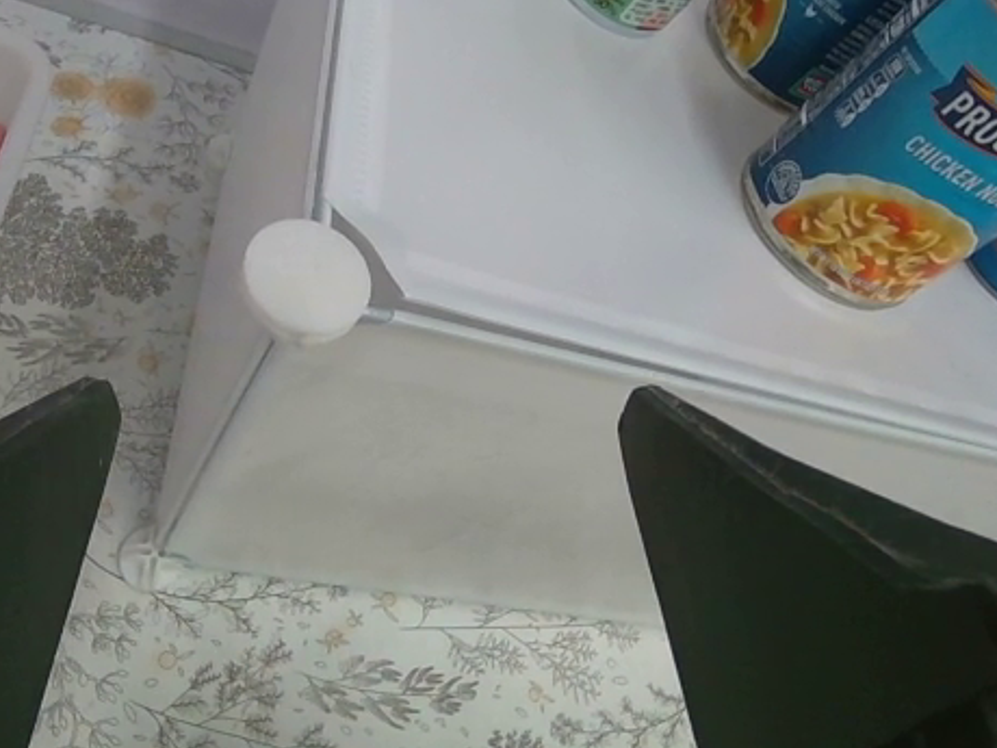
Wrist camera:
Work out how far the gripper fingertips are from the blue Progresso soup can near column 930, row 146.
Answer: The separation between the fingertips and the blue Progresso soup can near column 930, row 146 measures 9 in.
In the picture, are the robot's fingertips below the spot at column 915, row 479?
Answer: No.
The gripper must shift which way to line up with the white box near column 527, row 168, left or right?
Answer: The side of the gripper that the white box near column 527, row 168 is on is the right.
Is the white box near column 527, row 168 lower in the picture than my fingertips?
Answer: No.
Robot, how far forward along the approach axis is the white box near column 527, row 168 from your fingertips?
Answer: The remaining forward travel before the fingers are even with the white box near column 527, row 168 is 6 in.
